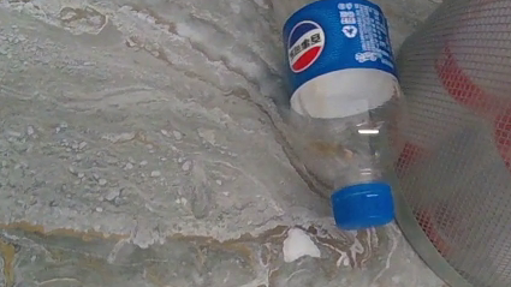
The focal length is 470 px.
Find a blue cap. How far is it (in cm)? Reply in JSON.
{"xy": [363, 205], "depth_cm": 23.0}
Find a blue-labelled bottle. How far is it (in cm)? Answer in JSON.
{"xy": [338, 46], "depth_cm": 23.4}
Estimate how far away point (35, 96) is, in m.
0.22
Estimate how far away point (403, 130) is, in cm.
25.3
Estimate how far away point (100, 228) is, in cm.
21.2
